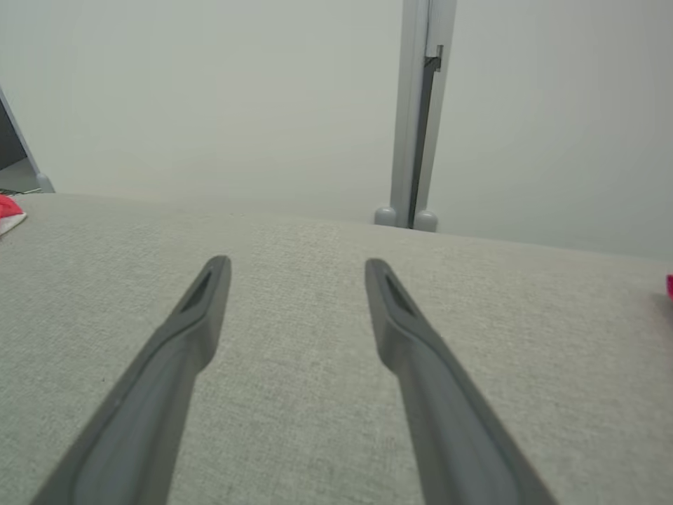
> What's the length of the vector from point x=5, y=99 to the grey upright post near x=416, y=111 (centimeters)?
About 100.6 centimeters.
> I want to know how far point x=335, y=422 is from point x=275, y=284. (Unit: centimeters)
About 11.8 centimeters.
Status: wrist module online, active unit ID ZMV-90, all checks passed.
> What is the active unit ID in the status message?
The active unit ID is ZMV-90.
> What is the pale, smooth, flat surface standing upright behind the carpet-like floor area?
White wall panels
> Estimate the distance from the camera to point x=275, y=284. (Unit: centimeters)
About 25.9 centimeters.
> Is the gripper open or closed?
The gripper is open, with a gap between its two fingers.
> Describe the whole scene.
Two grey gripper fingers reach out over a flat, light grey surface with a fabric-like texture. Behind it stand plain white panels with grey metal uprights where they meet. Small bits of red or pink objects show at the left and right edges of the view.
> How much farther from the camera is point x=5, y=99 than the grey upright post near x=416, y=111 (centimeters)?
About 22.2 centimeters.
